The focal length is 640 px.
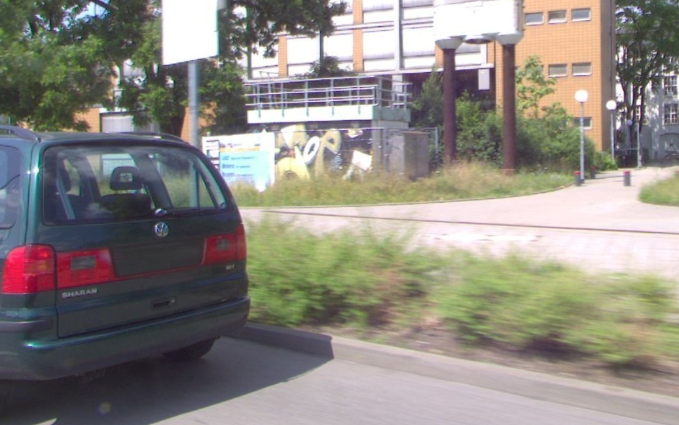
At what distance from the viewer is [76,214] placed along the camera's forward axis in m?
3.62

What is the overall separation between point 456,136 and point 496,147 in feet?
13.1

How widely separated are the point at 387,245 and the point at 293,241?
974mm

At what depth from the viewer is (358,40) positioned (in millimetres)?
49678

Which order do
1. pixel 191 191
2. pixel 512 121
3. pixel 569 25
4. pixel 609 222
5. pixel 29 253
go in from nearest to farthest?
pixel 29 253
pixel 191 191
pixel 609 222
pixel 512 121
pixel 569 25

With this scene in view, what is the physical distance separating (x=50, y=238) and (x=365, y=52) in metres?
47.6

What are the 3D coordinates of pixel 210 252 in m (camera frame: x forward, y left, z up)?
(4.21, 0.79, -0.23)

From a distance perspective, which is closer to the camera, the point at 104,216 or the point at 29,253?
the point at 29,253

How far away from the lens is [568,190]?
19.3 metres

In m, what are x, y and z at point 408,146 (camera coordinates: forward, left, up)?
(19.77, -2.15, 1.96)

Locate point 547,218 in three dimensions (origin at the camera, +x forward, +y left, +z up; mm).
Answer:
(12615, -4193, -120)

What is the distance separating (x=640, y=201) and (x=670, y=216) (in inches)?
137

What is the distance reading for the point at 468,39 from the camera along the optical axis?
2371cm

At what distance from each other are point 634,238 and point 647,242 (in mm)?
490

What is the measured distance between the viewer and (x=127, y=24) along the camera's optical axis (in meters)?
24.9

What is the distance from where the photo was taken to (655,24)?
64169 mm

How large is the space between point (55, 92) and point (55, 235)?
22.8 meters

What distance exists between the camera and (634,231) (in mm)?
10388

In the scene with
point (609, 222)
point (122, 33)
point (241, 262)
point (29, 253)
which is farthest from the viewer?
point (122, 33)

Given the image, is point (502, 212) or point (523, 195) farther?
point (523, 195)

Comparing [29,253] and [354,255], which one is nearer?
[29,253]

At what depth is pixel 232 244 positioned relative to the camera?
4.31m

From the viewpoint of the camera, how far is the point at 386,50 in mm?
48732
